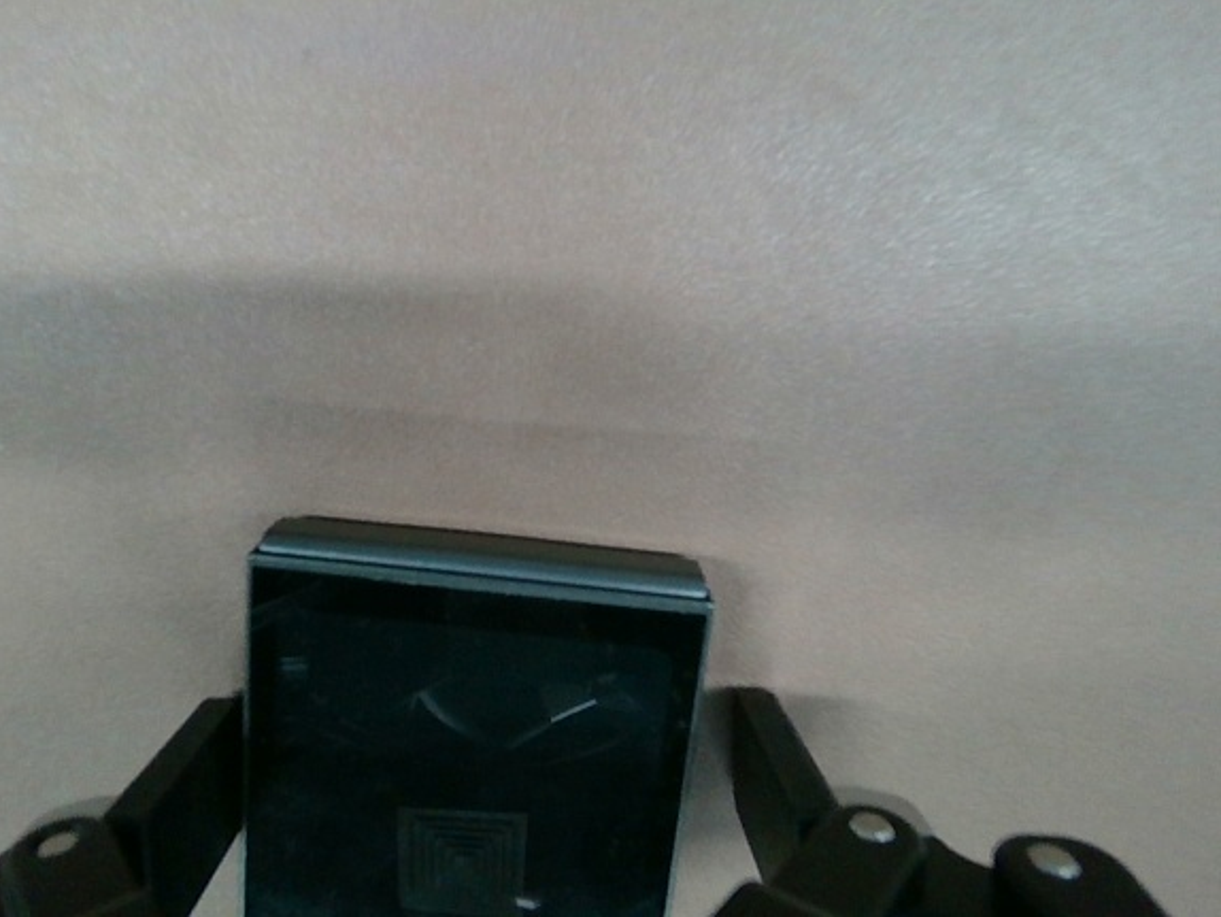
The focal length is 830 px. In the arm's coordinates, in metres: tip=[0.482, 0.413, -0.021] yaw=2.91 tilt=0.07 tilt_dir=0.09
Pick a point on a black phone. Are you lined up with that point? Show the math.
Black phone: at (471, 735)
Going straight down, the gripper lands at: (490, 709)
Gap right in the image: about 0.001 m
Gap up in the image: about 0.013 m, after correcting for the viewing angle (in raw pixels, the point is below the landing spot)
Image right, in the arm's axes = (cos(yaw), sin(yaw)) = (cos(2.91), sin(2.91)) = (-0.973, 0.230)
Image up, in the arm's axes = (-sin(yaw), cos(yaw)) = (-0.230, -0.973)
Move = gap right * image right + gap up * image up = 0.001 * (-0.973, 0.230) + 0.013 * (-0.230, -0.973) = (-0.004, -0.012) m
Goal = tip + move = (0.482, 0.413) + (-0.004, -0.012) = (0.478, 0.401) m
Length of the move = sqrt((-0.004)^2 + (-0.012)^2) = 0.013 m
Lined up (within 0.02 m)? 0.013 < 0.02, so yes
